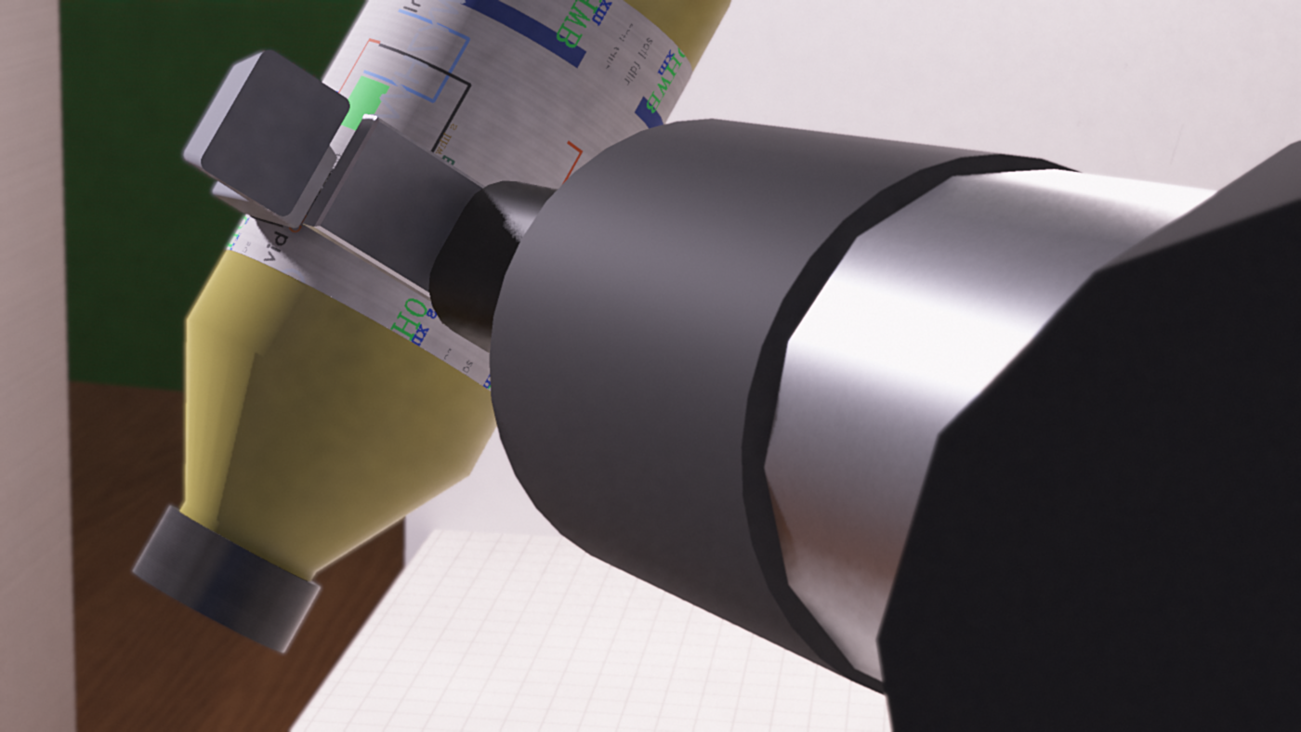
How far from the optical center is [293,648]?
2.885 meters

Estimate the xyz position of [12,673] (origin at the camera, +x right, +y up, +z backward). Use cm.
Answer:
(-48.3, -23.3, -187.0)

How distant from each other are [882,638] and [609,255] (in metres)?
0.117

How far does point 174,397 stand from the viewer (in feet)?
13.370

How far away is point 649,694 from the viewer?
0.833 metres

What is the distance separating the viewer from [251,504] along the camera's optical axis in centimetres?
41.8

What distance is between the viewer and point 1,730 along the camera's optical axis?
6.077ft

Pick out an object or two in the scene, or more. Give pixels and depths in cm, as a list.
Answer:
- bottle (352,351): 40.9 cm

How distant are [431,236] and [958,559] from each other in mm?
186

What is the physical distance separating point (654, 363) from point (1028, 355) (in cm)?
10.4

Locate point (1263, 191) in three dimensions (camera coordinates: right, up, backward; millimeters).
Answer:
(50, 14, -200)

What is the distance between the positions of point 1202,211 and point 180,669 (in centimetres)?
268.9

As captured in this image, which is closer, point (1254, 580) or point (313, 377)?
point (1254, 580)

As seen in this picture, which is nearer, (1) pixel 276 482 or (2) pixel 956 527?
(2) pixel 956 527

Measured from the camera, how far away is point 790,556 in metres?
0.269

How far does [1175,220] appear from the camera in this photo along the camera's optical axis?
0.208 meters

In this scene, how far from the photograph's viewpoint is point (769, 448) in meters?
0.267

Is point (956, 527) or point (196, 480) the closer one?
point (956, 527)
